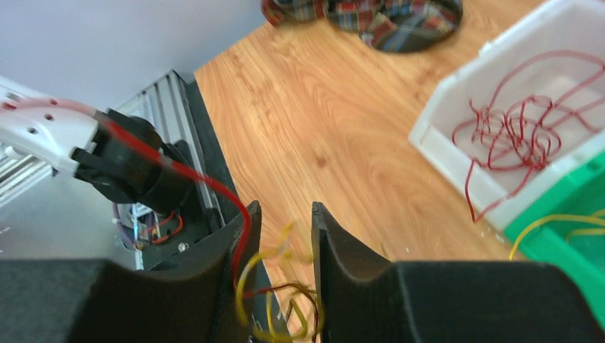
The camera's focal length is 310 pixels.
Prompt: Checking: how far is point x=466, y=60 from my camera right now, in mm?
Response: 368

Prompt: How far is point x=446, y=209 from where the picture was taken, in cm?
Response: 29.6

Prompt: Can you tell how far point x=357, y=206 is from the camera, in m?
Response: 0.332

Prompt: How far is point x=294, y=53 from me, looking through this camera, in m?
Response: 0.500

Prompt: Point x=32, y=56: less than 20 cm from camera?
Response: no

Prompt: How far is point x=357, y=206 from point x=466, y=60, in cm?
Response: 22.5

